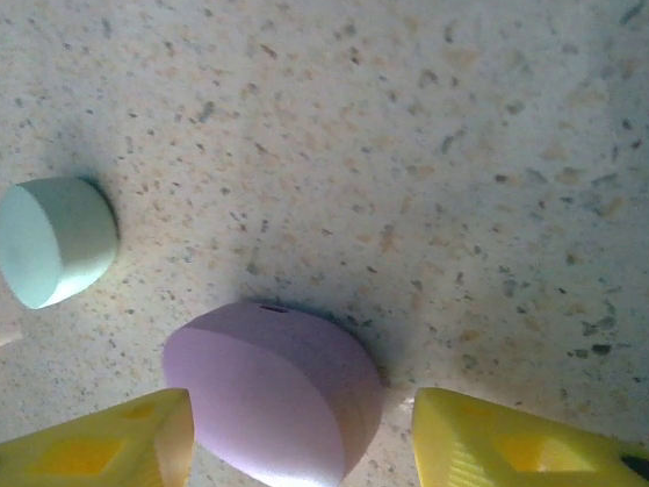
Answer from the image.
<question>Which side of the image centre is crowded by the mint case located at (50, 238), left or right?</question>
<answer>left</answer>
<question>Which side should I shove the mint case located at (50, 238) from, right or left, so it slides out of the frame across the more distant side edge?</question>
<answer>left</answer>
